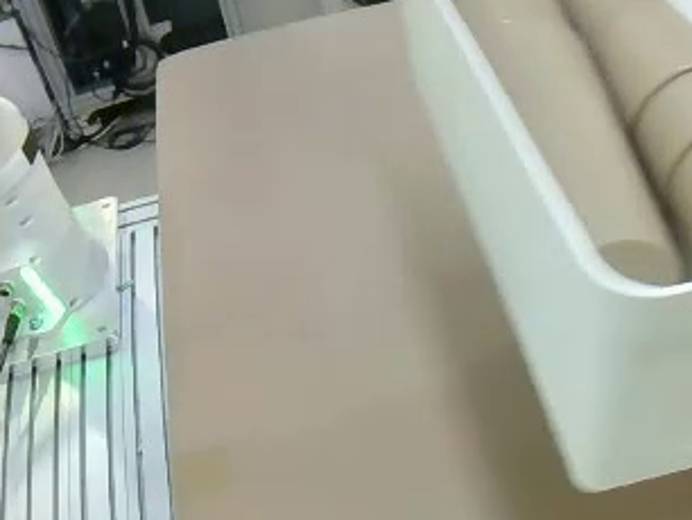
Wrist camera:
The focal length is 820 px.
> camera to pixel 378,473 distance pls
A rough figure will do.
54 cm
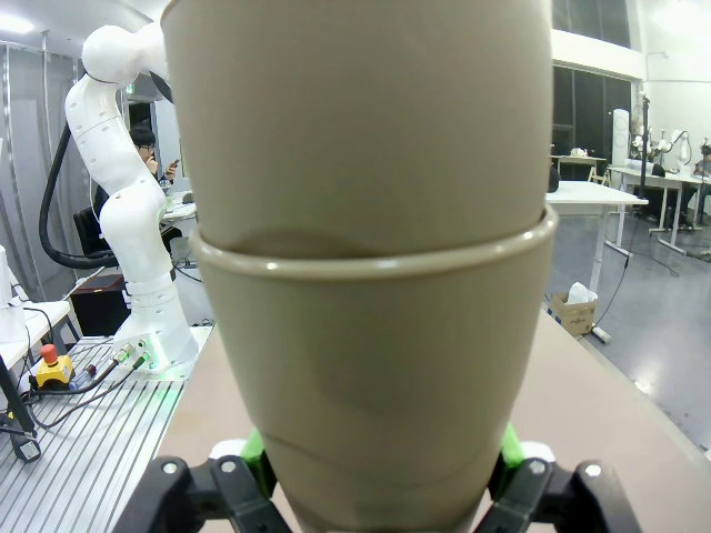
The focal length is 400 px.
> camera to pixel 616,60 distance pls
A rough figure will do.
469 cm
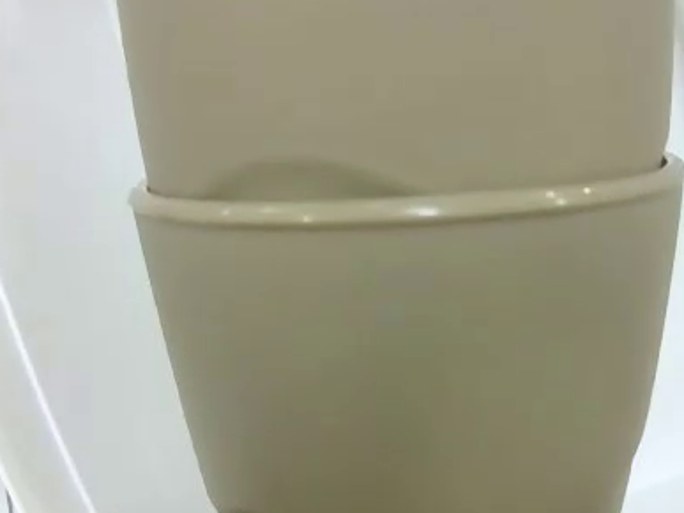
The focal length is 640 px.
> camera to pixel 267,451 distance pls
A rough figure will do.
7 cm
